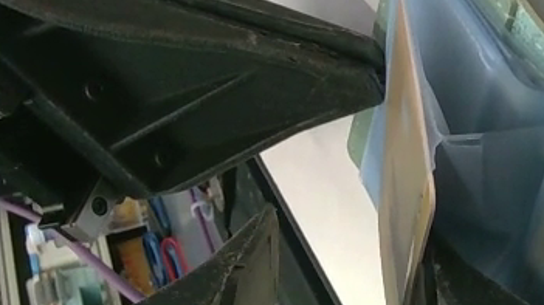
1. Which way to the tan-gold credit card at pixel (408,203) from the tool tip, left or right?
right
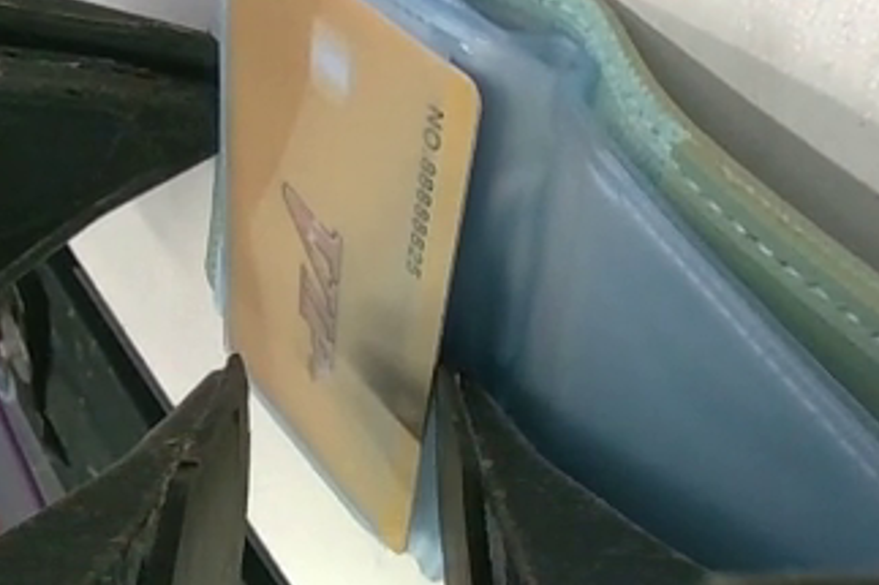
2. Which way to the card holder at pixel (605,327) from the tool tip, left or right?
right
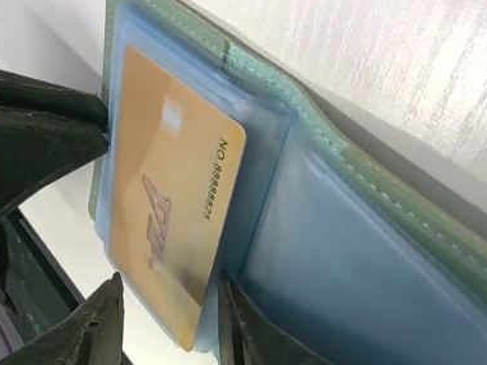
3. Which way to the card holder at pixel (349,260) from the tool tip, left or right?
right
